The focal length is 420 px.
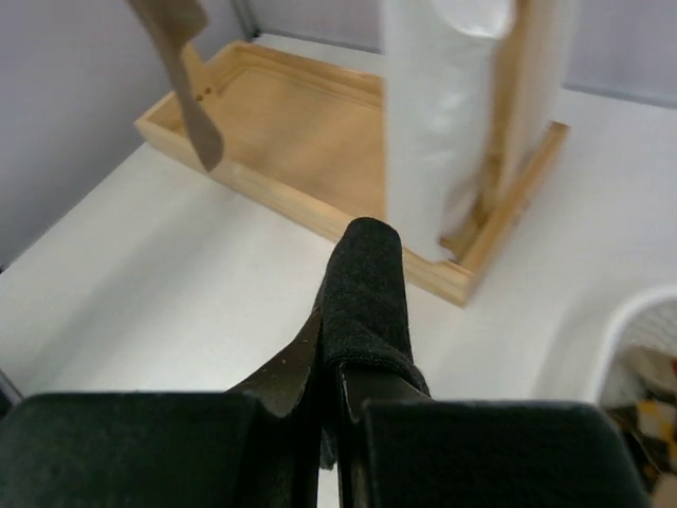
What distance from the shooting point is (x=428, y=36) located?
19.7 centimetres

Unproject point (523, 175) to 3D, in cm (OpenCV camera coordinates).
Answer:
(19.5, -8.7, 43.4)

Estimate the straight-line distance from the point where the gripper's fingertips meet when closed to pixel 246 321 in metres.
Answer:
0.339

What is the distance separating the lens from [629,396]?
0.332 metres

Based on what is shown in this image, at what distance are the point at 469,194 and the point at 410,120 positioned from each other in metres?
0.205

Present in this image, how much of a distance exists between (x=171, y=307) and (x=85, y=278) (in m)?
0.156

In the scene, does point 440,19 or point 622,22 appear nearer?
point 440,19

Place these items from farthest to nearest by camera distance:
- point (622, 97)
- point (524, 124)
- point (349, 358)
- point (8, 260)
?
1. point (8, 260)
2. point (622, 97)
3. point (524, 124)
4. point (349, 358)

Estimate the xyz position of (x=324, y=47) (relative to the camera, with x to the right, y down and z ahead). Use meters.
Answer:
(-0.026, -0.387, 0.757)

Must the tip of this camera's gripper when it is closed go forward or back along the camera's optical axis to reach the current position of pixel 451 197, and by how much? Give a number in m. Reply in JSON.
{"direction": "forward", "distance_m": 0.152}

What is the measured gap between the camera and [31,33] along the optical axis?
0.584m

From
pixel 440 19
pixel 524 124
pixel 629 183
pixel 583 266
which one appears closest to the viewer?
pixel 440 19

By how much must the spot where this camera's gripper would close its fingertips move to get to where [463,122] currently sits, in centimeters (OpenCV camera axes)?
(7.5, -9.7, 8.6)

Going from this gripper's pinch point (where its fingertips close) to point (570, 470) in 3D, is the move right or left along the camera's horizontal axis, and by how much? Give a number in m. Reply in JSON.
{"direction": "right", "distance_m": 0.021}

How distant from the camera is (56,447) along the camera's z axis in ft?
0.104

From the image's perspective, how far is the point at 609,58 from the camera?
53.6cm

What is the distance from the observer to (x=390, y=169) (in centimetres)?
30.4

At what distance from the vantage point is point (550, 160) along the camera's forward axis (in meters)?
0.451

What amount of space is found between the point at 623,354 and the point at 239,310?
0.375m

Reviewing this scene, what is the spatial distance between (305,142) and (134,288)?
0.309 m

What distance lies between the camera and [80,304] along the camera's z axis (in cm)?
53.3

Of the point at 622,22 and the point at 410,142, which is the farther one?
the point at 622,22

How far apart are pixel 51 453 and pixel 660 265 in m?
0.505

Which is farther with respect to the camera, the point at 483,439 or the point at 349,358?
the point at 349,358

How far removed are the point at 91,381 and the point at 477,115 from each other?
482mm

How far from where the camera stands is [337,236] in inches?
18.94

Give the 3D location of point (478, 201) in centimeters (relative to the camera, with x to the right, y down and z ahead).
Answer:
(14.6, -5.8, 43.1)
